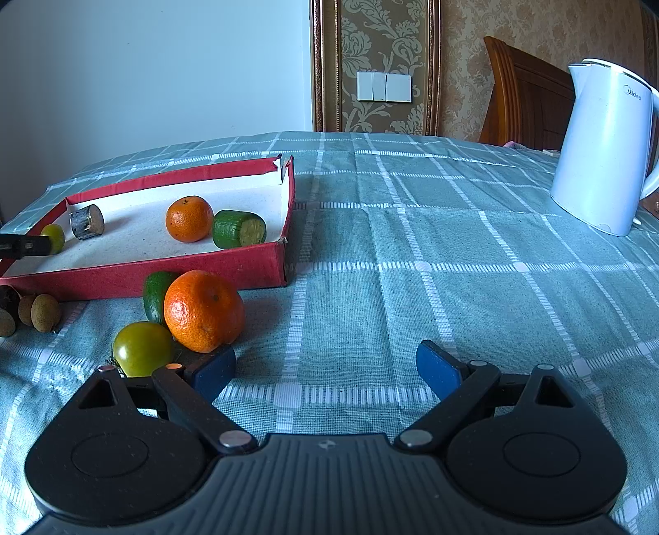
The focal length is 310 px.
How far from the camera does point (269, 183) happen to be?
1.096ft

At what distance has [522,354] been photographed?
149mm

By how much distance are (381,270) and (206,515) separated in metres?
0.194

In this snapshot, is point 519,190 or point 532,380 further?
point 519,190

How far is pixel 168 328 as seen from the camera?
153mm

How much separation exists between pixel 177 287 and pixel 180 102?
0.822 m

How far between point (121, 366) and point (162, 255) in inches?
5.23

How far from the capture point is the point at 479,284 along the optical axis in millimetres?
201

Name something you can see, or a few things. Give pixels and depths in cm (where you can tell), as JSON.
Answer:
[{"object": "tray", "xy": [164, 261], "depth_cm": 17.3}, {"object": "white electric kettle", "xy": [606, 148]}]

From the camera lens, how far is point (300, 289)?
20.0 cm

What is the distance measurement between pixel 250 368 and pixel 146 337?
56mm

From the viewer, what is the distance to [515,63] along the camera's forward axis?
0.741 metres

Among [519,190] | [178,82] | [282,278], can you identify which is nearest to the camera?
[282,278]

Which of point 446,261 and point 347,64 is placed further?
point 347,64

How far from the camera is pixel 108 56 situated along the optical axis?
54.4cm

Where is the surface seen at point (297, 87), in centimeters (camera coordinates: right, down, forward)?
(-8.4, -53.9, 76.8)

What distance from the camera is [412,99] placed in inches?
31.16

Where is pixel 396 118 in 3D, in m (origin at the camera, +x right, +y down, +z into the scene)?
(0.205, -0.464, 0.817)
